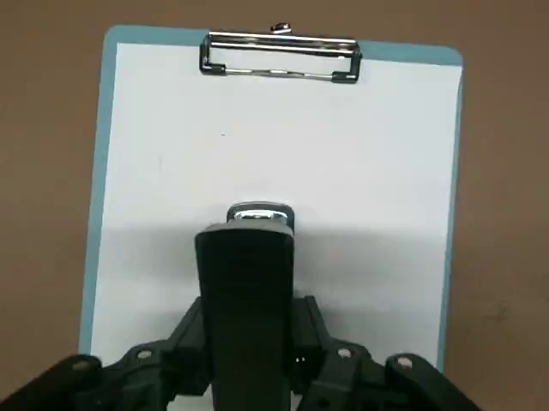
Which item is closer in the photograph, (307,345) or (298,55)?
(307,345)

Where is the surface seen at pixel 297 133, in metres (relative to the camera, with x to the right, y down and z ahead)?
(0.012, -0.046, 0.201)

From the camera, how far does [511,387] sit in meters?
0.200

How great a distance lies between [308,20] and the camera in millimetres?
204

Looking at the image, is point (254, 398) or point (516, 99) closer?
point (254, 398)

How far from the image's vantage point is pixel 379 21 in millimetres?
204

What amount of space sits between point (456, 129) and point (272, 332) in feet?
0.548

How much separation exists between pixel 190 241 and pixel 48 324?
4.04 inches

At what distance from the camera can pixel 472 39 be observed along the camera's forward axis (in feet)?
0.668

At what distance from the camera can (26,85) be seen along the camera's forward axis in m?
0.206

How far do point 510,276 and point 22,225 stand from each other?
0.302 meters

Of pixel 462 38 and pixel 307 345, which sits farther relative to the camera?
pixel 462 38

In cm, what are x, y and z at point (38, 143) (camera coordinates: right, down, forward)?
(-14.9, -4.1, 20.5)

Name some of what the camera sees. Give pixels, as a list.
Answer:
- black stapler (246, 290)

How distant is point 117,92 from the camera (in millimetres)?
203

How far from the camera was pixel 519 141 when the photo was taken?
0.664 ft

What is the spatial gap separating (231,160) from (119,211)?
2.95 inches

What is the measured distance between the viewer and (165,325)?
0.201 m
